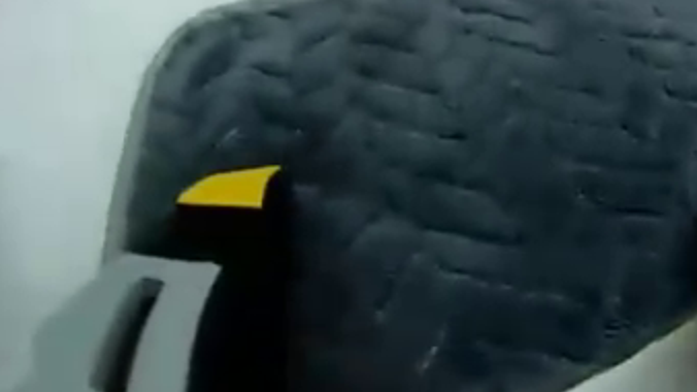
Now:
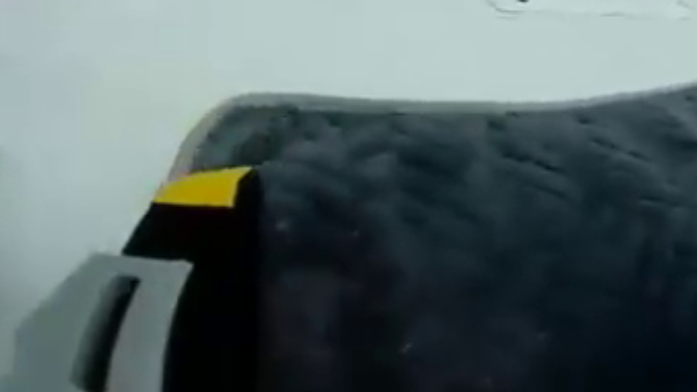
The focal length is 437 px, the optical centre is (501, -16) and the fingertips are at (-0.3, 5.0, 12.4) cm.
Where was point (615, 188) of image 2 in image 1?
[591, 29]
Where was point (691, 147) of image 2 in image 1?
out of view
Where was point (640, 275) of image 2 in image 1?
[630, 122]
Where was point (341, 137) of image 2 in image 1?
[289, 30]
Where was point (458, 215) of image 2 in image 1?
[412, 88]
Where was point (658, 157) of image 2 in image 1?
out of view
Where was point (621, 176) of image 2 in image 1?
[598, 15]
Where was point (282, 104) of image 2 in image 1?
[231, 14]
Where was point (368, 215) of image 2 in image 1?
[314, 109]
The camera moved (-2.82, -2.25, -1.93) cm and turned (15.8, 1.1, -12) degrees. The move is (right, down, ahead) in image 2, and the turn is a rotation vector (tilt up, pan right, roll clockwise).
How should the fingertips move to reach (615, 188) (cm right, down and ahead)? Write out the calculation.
Match in image 1: (591, 29)
Lens distortion: too large to triangulate
Estimated depth ≈ 18.0 cm
Right of the camera ≈ 5.2 cm
Down from the camera ≈ 9.4 cm
From the fingertips = (right, down, depth) − fingertips = (5.2, 9.4, 18.0) − (-0.3, 5.0, 12.4) = (5.5, 4.4, 5.6) cm
Would the fingertips close on that exact spot? no
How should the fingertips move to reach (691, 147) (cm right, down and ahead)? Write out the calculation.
Match in image 1: out of view, so can't triangulate
Estimated depth ≈ 21.7 cm
Right of the camera ≈ 10.7 cm
Down from the camera ≈ 9.2 cm
From the fingertips = (right, down, depth) − fingertips = (10.7, 9.2, 21.7) − (-0.3, 5.0, 12.4) = (11.0, 4.2, 9.3) cm
Would the fingertips close on that exact spot? no
